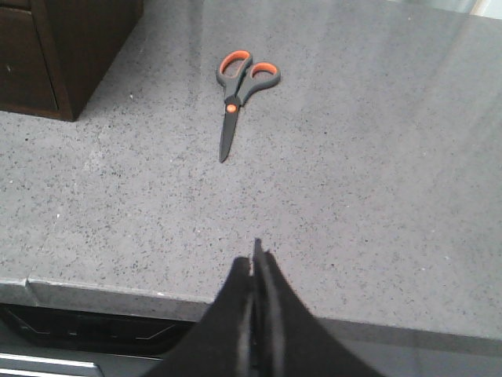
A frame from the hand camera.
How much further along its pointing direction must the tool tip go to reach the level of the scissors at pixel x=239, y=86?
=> 0.380 m
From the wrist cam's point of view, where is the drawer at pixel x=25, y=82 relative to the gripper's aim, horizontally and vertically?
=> left by 0.210 m, then up by 0.028 m
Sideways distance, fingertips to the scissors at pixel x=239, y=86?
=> left by 0.017 m
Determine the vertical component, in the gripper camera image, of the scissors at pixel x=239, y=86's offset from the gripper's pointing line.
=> up by 0.012 m
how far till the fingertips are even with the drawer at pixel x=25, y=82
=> 0.267 m
